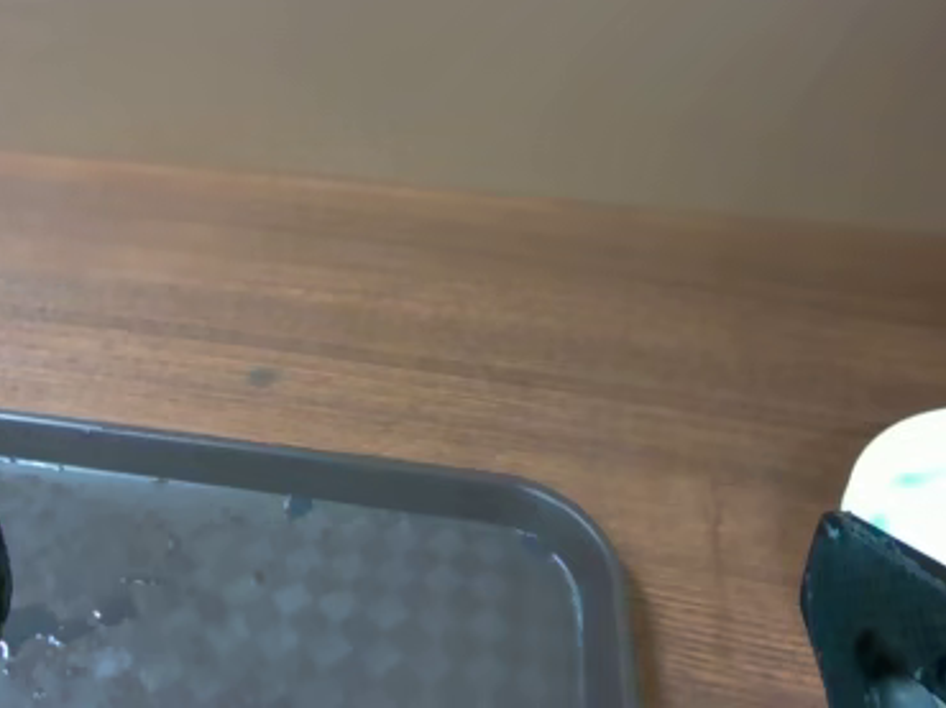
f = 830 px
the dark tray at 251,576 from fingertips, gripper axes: left 58 millimetres / down 167 millimetres / forward 155 millimetres
